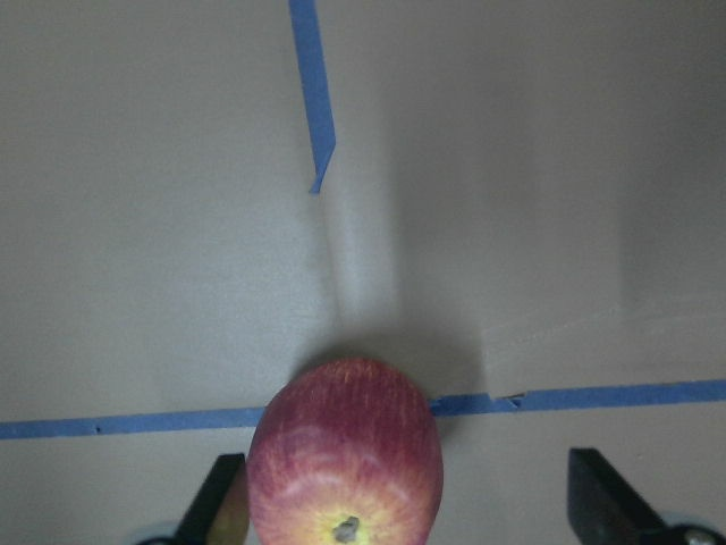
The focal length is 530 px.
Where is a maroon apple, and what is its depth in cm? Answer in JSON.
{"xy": [346, 468], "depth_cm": 17.5}
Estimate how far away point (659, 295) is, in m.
0.204
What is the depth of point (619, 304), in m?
0.207
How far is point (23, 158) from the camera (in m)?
0.225
